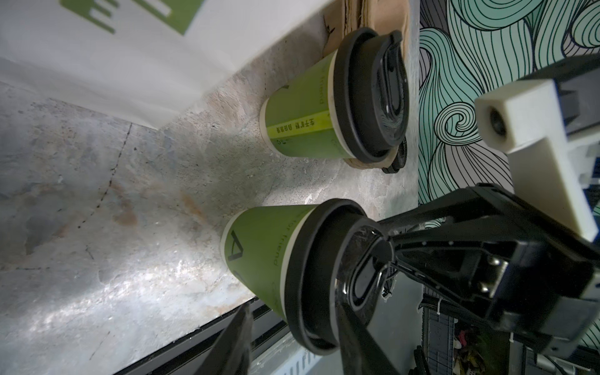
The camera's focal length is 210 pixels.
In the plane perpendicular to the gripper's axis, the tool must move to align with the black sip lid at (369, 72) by 1.8 in right and 3.6 in up.
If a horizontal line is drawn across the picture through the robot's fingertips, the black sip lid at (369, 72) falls above it.
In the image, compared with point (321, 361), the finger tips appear higher.
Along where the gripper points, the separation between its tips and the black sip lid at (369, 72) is 3.2 in.
